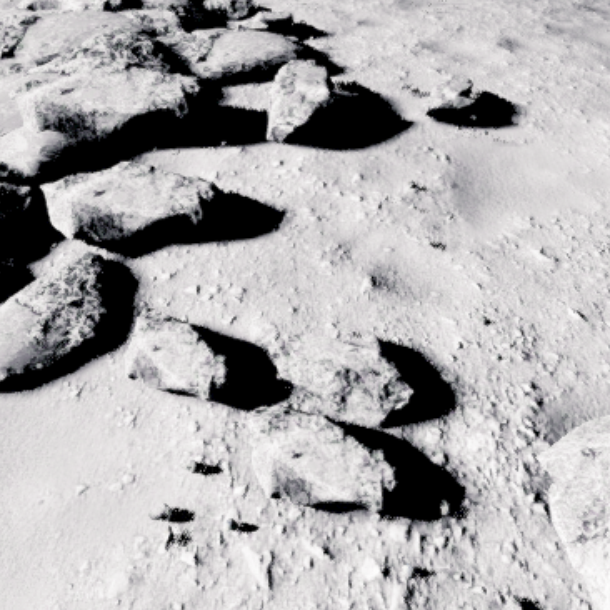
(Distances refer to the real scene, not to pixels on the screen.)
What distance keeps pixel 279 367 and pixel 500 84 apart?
4728 mm

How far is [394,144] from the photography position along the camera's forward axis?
4711mm

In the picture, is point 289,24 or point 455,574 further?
point 289,24

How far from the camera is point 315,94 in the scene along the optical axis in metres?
4.67

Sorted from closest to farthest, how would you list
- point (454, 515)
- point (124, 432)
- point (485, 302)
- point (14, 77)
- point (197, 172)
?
point (454, 515) → point (124, 432) → point (485, 302) → point (197, 172) → point (14, 77)

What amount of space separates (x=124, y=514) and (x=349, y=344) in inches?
51.4

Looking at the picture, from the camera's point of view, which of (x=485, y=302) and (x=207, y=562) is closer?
(x=207, y=562)

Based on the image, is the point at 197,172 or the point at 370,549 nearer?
the point at 370,549

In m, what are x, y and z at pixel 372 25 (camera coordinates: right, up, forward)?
(0.97, 4.01, 7.50)

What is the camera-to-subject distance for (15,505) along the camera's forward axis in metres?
2.48

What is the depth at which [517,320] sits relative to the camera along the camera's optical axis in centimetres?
305

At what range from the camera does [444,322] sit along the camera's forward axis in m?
3.05

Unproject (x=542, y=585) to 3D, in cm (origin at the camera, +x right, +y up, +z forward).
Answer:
(91, -107, 207)

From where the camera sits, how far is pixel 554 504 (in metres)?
2.10

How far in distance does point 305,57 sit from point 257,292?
4.38 meters

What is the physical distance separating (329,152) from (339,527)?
3.25 metres

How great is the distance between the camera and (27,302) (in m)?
3.21

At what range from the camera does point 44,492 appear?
2511 millimetres

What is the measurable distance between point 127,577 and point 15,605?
1.44ft

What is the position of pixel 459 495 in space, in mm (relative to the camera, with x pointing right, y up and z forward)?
(671, -826, 2341)

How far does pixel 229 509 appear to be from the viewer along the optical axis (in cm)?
238

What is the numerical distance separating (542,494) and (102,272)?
2.75 metres

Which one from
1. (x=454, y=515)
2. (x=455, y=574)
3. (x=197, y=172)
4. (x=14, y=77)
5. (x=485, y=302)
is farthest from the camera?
(x=14, y=77)
